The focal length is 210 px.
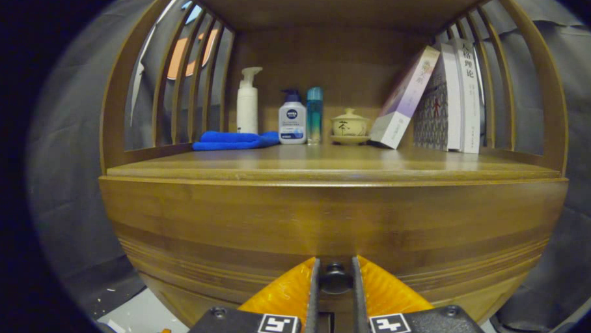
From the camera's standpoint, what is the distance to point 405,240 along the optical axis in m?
0.12

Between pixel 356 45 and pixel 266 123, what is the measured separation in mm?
351

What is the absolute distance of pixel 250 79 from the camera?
47.2 centimetres

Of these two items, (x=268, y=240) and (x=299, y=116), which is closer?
(x=268, y=240)

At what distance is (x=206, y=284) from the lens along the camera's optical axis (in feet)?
0.50

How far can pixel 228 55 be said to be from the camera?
0.46m

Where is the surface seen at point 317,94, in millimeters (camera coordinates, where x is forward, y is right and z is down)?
(478, 46, -200)

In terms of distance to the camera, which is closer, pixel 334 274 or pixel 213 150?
pixel 334 274

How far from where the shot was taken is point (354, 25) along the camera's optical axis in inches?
16.48

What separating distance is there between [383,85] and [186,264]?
0.58 metres

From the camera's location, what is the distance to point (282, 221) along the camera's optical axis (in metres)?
0.13

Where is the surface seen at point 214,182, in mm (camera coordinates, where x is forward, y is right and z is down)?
(132, -54, 11)

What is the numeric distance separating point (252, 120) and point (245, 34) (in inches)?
12.81

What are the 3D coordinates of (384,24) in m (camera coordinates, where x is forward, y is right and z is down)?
(0.384, 0.203, -0.435)

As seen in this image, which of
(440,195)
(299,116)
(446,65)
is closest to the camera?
(440,195)

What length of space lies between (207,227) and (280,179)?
7.1 centimetres

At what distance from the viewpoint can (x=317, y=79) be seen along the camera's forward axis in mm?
507

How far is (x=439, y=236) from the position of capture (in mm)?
113

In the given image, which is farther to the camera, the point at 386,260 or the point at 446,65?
the point at 446,65

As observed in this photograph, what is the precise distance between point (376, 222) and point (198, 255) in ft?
0.48

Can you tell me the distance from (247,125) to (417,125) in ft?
1.36

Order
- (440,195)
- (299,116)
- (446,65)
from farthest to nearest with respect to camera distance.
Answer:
1. (299,116)
2. (446,65)
3. (440,195)

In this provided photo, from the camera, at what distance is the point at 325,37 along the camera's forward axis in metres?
0.48
